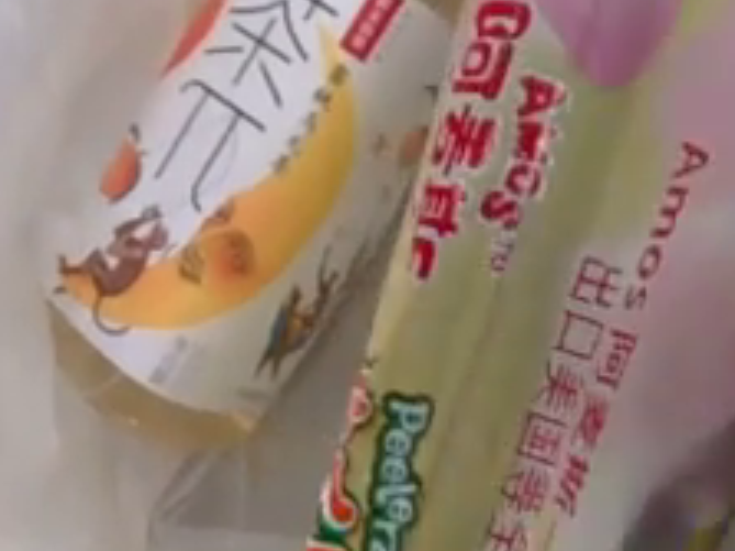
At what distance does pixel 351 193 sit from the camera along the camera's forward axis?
0.250 meters

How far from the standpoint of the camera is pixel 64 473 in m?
0.254

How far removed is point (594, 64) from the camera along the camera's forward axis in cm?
10.4

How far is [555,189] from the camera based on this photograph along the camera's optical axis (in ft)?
0.342

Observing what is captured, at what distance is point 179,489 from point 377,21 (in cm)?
13.5

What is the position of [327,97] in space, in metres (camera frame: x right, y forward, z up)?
(-0.009, 0.240, 0.039)

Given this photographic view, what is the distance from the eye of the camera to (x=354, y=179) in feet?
0.816

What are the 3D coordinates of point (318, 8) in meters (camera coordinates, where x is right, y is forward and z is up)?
(-0.011, 0.240, 0.058)

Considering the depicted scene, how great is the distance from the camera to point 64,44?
0.813ft

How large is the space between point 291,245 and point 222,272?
0.67 inches

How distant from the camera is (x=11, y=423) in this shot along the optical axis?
9.77 inches

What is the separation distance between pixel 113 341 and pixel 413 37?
97 mm

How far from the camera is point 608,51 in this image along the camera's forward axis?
0.103 meters

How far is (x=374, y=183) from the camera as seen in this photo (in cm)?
25.4

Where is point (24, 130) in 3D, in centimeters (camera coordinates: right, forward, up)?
(-8.1, 24.9, 3.4)

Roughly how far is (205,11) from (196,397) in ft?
0.302
